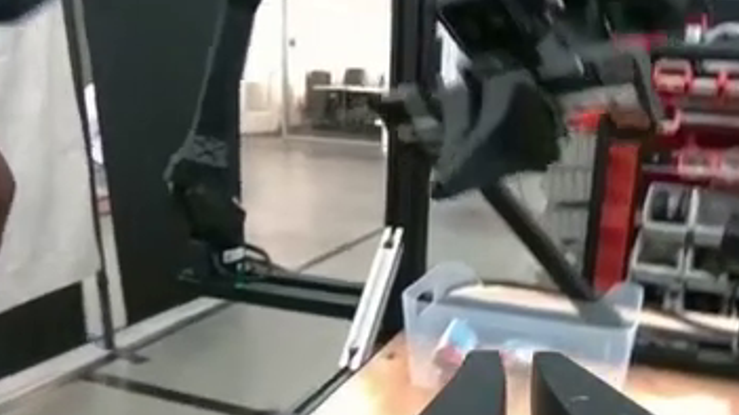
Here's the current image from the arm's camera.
Q: Find out if the point at column 708, row 76 is farther than 90 cm from the camera
Reply YES or NO.
A: YES
Q: Is the point at column 683, row 359 less than 29 cm out from the lens? Reply YES or NO.
A: NO
Q: How far from the camera would you say the point at column 683, row 403 is?
A: 54.1 cm
Q: Would you say the point at column 422, row 131 is behind the point at column 55, row 135, depth-wise, from the camera's view? Reply YES or NO.
A: NO
Q: Depth reading at the point at column 721, row 325?
A: 67.7 cm
